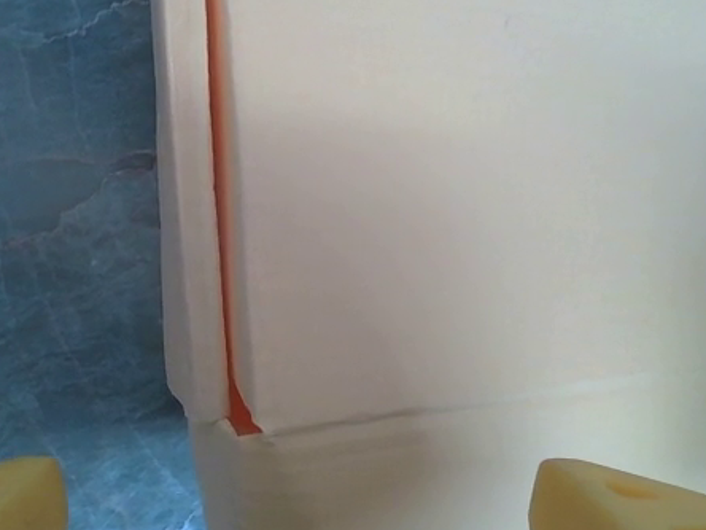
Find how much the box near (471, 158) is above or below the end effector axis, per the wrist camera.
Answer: up: 3.7 cm
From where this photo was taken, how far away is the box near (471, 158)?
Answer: about 11.9 cm
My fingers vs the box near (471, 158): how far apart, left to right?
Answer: right: 3.3 cm
